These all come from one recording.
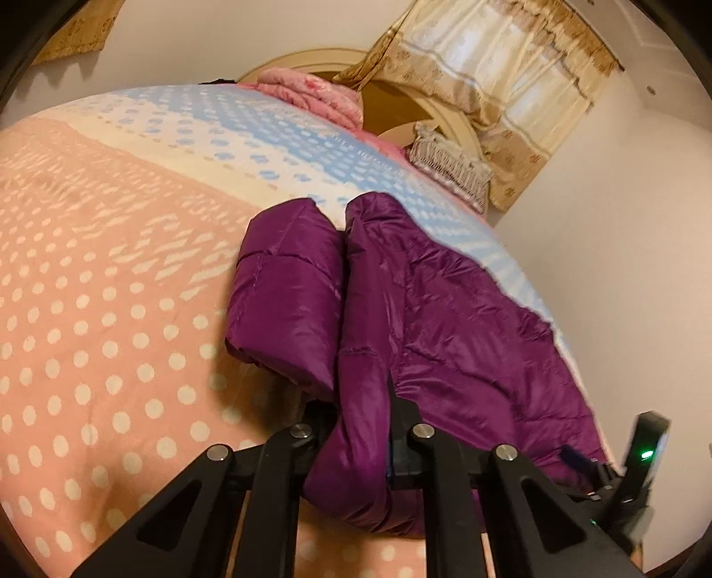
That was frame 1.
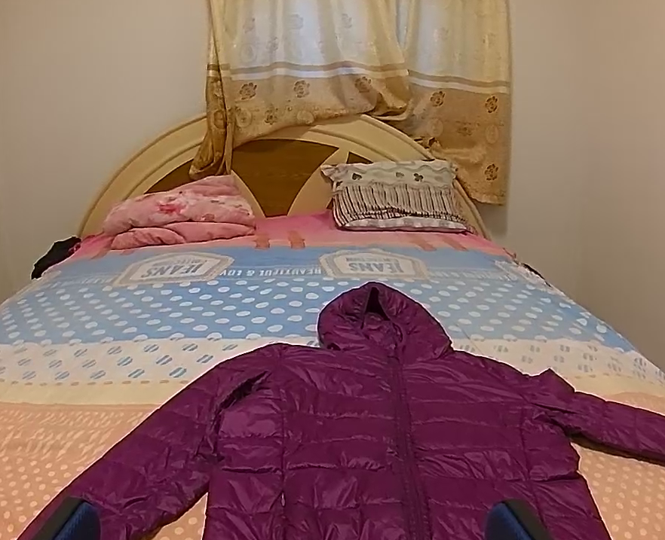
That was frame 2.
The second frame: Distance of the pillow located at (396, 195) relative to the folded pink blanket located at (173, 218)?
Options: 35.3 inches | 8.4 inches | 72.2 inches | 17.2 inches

35.3 inches

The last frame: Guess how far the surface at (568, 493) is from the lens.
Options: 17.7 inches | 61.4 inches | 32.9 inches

17.7 inches

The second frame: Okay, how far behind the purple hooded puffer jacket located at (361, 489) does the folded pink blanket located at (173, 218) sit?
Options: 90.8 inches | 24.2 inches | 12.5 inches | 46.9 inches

46.9 inches

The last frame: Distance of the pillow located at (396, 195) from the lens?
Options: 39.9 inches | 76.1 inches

76.1 inches

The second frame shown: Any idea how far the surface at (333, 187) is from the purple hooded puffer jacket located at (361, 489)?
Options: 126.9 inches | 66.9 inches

66.9 inches

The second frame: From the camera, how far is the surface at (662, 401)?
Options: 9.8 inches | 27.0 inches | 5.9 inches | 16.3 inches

27.0 inches

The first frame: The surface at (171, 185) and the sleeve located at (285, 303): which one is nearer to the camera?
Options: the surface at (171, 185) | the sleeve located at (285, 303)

the sleeve located at (285, 303)

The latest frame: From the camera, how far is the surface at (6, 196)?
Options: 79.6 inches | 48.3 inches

79.6 inches

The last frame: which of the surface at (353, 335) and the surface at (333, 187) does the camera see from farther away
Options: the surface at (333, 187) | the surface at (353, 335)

the surface at (333, 187)

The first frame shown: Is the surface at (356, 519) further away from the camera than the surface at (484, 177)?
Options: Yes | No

No

